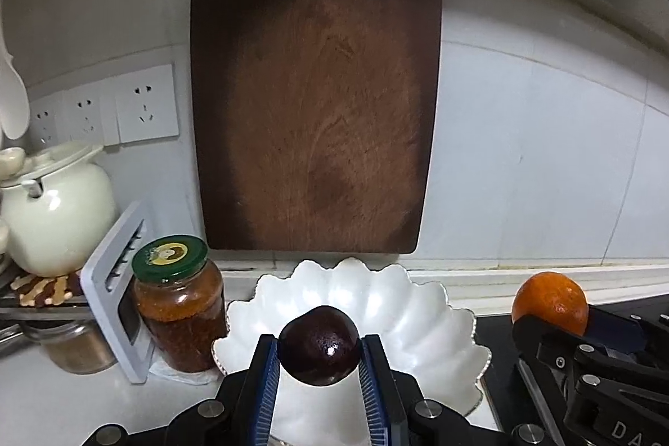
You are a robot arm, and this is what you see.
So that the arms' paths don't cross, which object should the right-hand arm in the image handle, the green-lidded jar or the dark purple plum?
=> the dark purple plum
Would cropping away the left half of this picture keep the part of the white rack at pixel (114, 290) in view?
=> no
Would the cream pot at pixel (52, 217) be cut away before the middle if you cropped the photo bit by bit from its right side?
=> no
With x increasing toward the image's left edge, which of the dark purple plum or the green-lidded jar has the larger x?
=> the green-lidded jar
